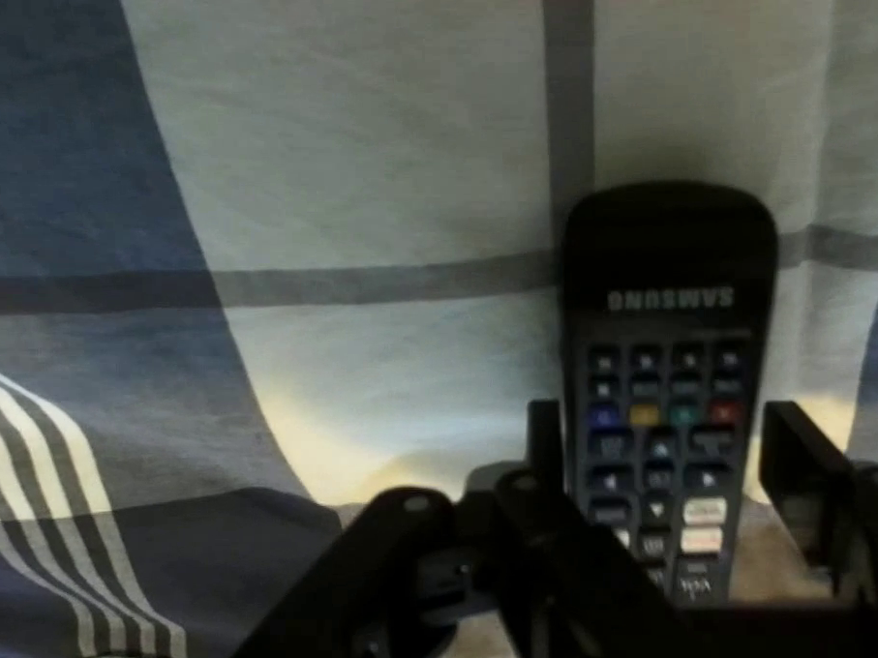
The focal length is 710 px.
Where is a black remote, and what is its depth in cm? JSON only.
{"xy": [670, 251], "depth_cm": 14.3}
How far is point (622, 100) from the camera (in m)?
0.140
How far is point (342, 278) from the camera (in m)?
0.159
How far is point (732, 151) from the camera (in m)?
0.148
